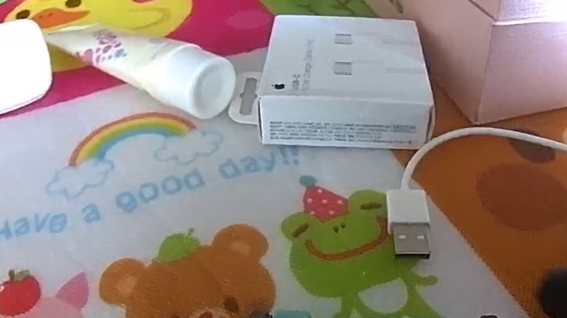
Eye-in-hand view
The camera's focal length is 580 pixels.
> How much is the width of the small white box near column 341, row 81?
2.6 inches
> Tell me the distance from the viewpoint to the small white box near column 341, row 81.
8.9 inches
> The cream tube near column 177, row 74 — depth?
8.8 inches
